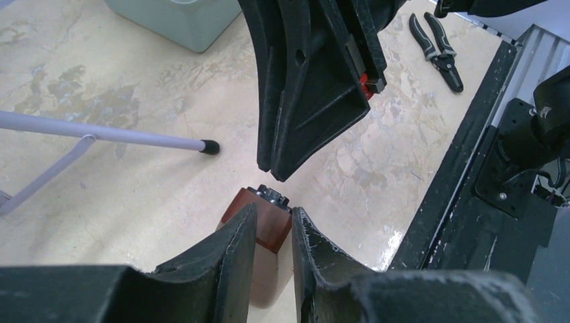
Estimate depth: the surface at (281, 23). In m, please.
0.181

Estimate depth: the surface at (309, 229). In m, please.
0.108

Estimate depth: the surface at (520, 163). In m, please.
0.397

Estimate depth: the surface at (205, 245). In m, please.
0.090

